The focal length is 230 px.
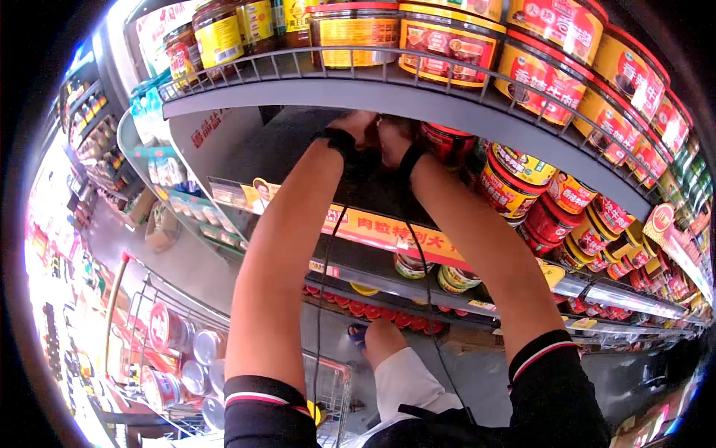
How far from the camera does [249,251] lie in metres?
0.193

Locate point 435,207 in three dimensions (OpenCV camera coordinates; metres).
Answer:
(0.079, -0.039, 0.320)

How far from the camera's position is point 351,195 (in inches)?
13.31

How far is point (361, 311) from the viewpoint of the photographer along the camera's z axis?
94.5 cm

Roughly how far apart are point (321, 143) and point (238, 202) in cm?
28.6

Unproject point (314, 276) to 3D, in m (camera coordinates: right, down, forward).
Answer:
(-0.260, 0.165, 0.876)

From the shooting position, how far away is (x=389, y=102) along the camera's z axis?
185 millimetres

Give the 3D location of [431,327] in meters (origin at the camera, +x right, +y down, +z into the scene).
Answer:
(0.211, 0.382, 0.876)

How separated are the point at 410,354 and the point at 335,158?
0.618 meters

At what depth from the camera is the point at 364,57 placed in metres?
0.176

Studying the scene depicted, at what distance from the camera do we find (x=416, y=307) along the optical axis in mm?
843

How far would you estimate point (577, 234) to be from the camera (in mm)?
304

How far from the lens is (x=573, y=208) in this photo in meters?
0.261

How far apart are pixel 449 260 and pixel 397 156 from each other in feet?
0.628

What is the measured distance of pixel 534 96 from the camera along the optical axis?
0.151 m
